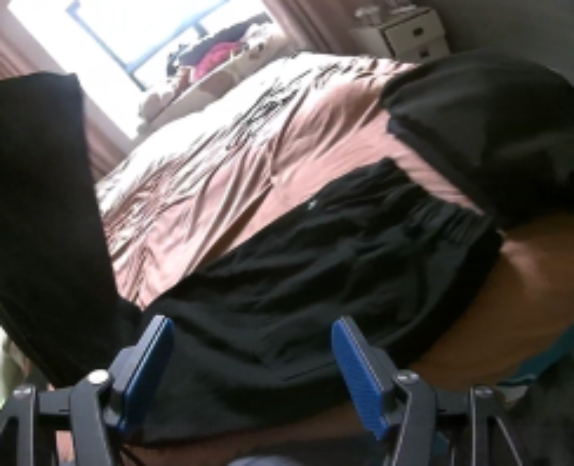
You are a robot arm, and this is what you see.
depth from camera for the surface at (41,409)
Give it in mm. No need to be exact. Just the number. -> 47
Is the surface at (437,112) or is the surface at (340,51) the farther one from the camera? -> surface at (340,51)
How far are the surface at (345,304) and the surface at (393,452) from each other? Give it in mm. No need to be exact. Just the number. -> 193
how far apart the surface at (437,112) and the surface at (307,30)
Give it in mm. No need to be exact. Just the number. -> 1367
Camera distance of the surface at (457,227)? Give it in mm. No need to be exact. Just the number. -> 233
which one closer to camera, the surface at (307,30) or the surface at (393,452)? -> surface at (393,452)
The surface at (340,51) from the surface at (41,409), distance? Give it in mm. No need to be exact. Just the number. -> 1711
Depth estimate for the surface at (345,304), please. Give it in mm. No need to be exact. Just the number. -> 241
